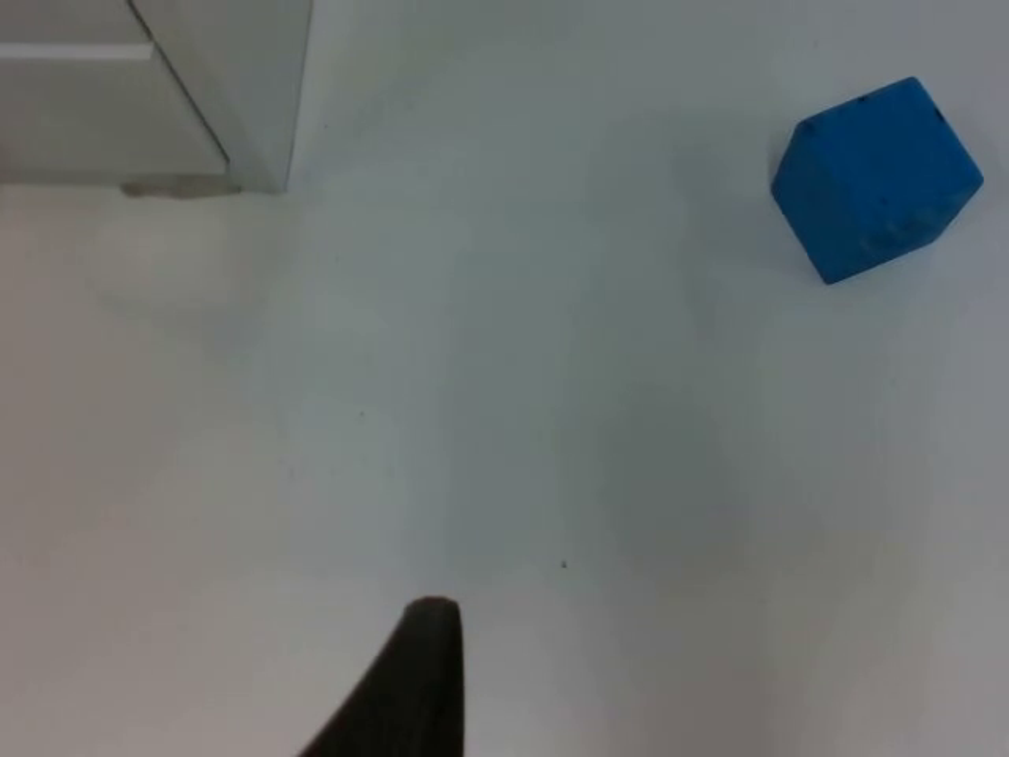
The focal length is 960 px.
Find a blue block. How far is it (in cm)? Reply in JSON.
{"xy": [871, 177], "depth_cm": 35.1}
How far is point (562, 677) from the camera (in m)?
0.350
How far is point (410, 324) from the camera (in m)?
0.399
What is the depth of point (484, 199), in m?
0.415
